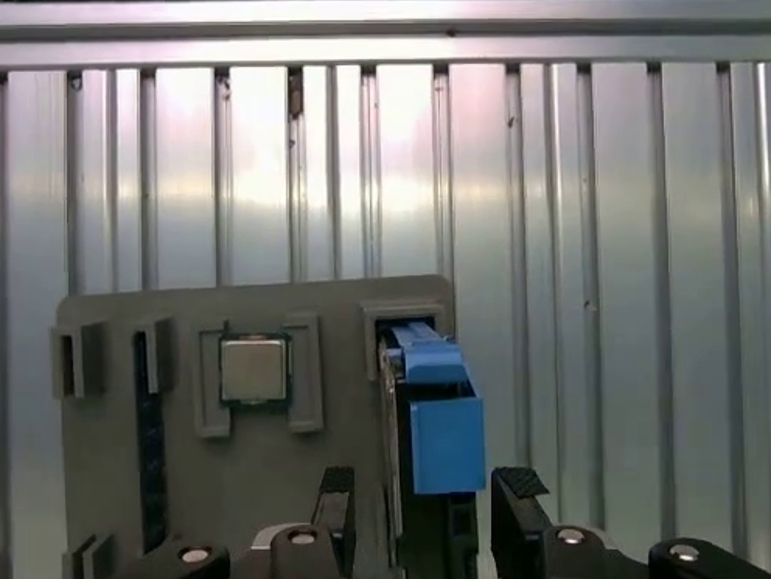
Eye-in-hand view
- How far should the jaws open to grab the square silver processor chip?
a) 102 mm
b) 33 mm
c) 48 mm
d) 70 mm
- b)
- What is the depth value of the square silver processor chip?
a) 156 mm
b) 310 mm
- b)
